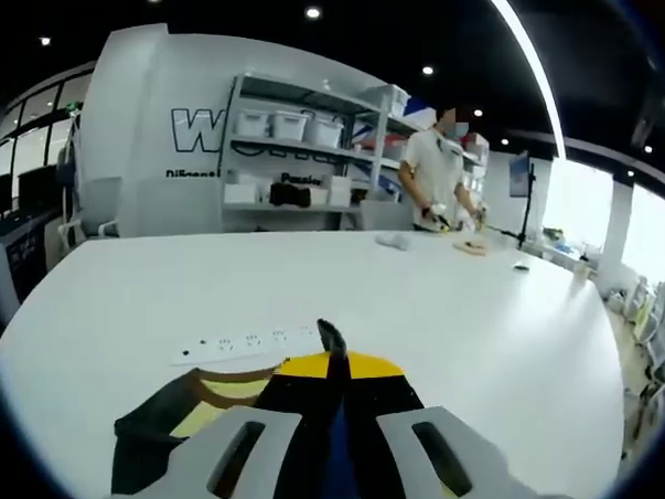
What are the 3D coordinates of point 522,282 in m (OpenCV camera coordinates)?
(0.719, 0.125, 0.670)

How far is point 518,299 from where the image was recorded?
51.9 cm

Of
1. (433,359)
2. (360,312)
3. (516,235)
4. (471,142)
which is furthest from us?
(471,142)

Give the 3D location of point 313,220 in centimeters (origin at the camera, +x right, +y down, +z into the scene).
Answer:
(-21.8, -33.8, 270.2)

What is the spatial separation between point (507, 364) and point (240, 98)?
2.655 m

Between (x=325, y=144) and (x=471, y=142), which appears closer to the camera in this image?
(x=325, y=144)

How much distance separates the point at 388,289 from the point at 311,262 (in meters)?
0.226

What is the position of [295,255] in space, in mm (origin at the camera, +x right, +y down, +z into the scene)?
(-107, 17, 666)

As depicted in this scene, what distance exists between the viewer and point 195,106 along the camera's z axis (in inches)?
67.57

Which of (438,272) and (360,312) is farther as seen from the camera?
(438,272)

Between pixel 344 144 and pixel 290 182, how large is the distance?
2.854 ft

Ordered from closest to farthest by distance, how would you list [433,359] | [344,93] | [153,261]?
[433,359], [153,261], [344,93]

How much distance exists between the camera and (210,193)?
1.024 metres

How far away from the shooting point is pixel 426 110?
3289 mm

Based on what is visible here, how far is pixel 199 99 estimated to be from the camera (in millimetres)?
1707

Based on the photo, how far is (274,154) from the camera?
2.345 metres

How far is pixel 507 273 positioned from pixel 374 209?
738 millimetres

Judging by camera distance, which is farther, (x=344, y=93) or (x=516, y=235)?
(x=344, y=93)

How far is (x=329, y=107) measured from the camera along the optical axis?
232.0 centimetres

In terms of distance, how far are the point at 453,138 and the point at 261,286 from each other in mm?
1387

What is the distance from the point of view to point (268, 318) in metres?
0.363

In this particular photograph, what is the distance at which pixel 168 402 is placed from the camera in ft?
0.529

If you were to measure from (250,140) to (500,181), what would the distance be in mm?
5093
